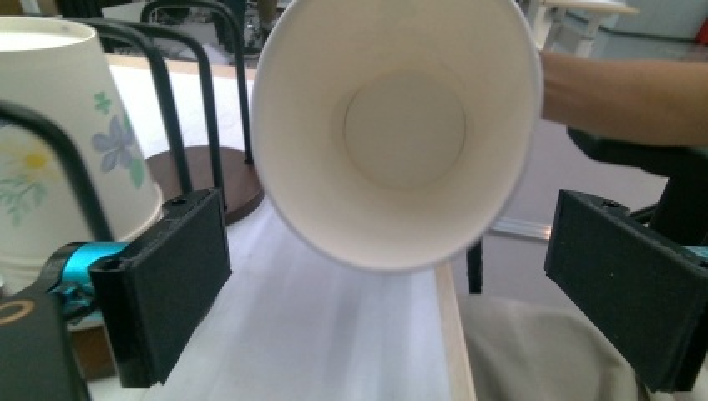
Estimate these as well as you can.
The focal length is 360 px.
Which lies at the greater depth: the surface at (224, 154) or the surface at (164, 333)?
Answer:
The surface at (224, 154)
Which lies at the greater depth: the surface at (159, 345) or the surface at (216, 203)?
Answer:
The surface at (216, 203)
Which lies at the greater depth: the surface at (615, 146) or the surface at (652, 360)?
Answer:
The surface at (615, 146)
what depth is the surface at (326, 385) at
(in mm)
Answer:
About 171 mm
What is the true 3D distance from the surface at (159, 345) to the surface at (326, 385)? (in mm)
Answer:
About 120 mm
Estimate the real-world distance between the surface at (164, 333) and the surface at (224, 154). (in mm)
Answer:
About 265 mm
